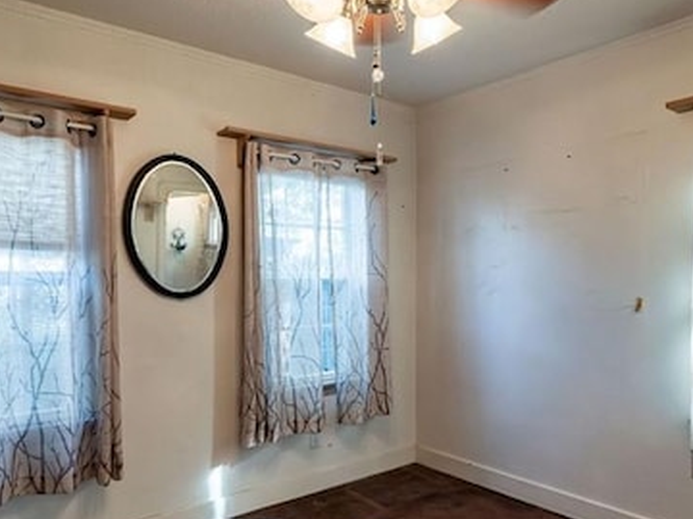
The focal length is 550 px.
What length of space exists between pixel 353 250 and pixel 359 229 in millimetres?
142

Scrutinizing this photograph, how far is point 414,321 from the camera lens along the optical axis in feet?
12.8

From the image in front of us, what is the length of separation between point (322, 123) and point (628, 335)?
84.3 inches

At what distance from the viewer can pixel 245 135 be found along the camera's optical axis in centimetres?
307

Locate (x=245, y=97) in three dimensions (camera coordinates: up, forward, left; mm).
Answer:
(890, 3191, 546)

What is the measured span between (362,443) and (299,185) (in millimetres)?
1730

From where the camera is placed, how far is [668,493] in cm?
242

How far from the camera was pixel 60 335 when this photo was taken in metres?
2.50

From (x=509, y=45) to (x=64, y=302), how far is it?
245 cm

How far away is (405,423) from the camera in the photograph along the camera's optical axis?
382 cm

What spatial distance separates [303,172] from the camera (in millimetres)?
3257

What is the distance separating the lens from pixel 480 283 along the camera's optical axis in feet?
11.3

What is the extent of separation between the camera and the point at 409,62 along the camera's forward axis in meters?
3.08

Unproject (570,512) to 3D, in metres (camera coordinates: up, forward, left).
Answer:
(-1.39, 2.81, -1.24)

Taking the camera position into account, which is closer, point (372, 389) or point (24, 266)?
point (24, 266)

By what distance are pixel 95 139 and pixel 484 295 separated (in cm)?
229

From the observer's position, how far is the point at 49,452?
2423 millimetres

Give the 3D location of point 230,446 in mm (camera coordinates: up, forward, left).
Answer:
(-1052, 3026, 638)

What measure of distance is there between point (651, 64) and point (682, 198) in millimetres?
681

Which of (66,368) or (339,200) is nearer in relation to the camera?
(66,368)
